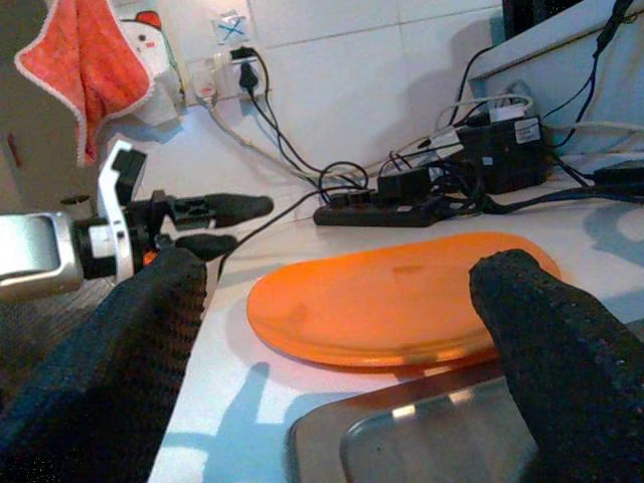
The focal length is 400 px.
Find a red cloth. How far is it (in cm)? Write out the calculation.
Location: (95, 59)
Endpoints: (52, 95), (129, 43)
Size in the image = √((129 − 52)² + (95 − 43)²) = 93 px
Physical size ≈ 14.0 cm
Distance = focal length × physical size / size in the image = 400 × 14.0 / 93 = 60.2 cm
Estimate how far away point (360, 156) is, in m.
0.80
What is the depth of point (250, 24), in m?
0.72
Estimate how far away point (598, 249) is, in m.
0.32
